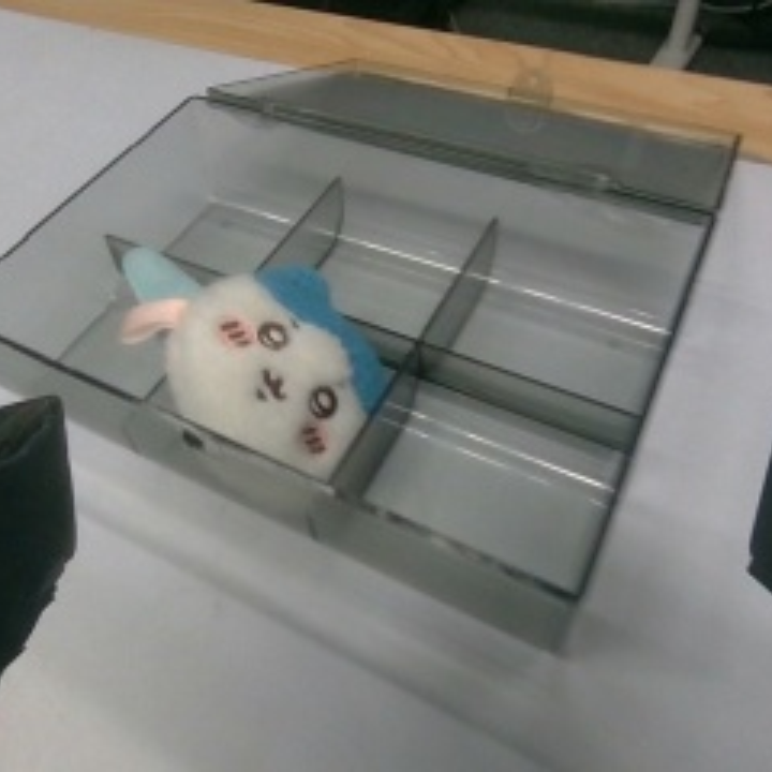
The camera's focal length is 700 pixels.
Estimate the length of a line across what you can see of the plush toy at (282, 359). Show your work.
True size ≈ 7.5 cm
Endpoints: (136, 294), (377, 401)
Size in the image = sqrt((377 - 136)^2 + (401 - 294)^2) = 264 px
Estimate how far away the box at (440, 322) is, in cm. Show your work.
True size ≈ 19.2 cm
Endpoints: (75, 194), (651, 397)
Size in the image = sqrt((651 - 75)^2 + (397 - 194)^2) = 611 px
Depth = focal length * true size / size in the image = 700 * 19.2 / 611 = 22.0 cm
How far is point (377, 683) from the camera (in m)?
0.166
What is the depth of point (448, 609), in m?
0.176
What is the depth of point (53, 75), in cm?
37.5
